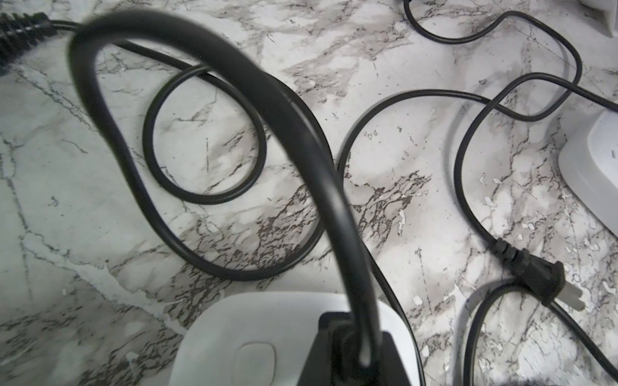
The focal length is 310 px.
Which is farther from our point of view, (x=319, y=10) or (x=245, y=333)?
(x=319, y=10)

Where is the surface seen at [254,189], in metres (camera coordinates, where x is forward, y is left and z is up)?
(0.180, 0.029, 0.003)

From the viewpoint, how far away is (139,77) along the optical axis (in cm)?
19.5

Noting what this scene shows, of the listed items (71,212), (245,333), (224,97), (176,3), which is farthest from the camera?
(176,3)

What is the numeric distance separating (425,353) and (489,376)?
0.123 feet

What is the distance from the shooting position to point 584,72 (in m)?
0.266

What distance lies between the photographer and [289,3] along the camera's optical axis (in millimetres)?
239

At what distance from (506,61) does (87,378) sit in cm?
34.0

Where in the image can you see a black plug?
[347, 343]

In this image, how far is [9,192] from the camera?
16.4cm

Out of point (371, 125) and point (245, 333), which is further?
point (371, 125)

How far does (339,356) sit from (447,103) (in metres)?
0.203

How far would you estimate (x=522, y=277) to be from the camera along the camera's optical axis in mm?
171

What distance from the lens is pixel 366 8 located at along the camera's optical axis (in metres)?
0.251

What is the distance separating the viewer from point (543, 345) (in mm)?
169

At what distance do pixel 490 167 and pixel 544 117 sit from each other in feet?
0.262

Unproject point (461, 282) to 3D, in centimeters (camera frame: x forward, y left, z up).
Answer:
(17.6, -9.0, -4.9)

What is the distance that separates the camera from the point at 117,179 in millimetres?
172
